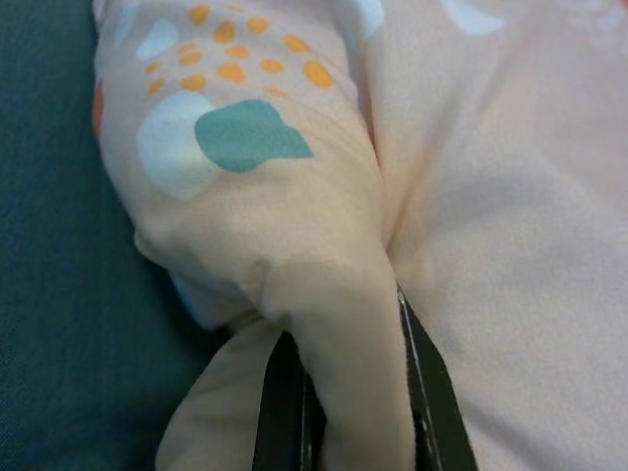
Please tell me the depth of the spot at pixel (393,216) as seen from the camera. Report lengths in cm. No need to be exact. 10 cm
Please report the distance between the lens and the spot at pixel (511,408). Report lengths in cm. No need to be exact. 8 cm
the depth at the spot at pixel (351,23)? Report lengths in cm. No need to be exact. 11 cm
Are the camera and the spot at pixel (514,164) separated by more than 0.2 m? no
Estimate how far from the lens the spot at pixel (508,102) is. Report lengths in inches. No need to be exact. 4 in
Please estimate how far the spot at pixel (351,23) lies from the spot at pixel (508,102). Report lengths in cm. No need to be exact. 5 cm
